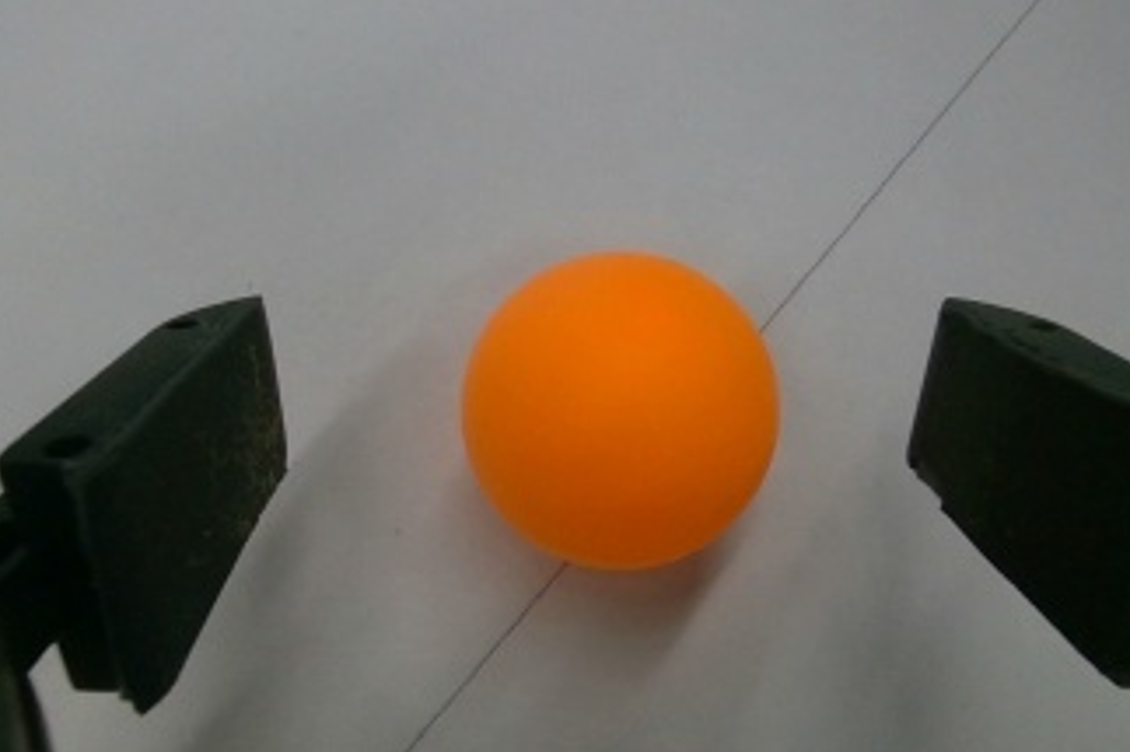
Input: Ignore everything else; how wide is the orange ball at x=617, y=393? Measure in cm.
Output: 3.7 cm
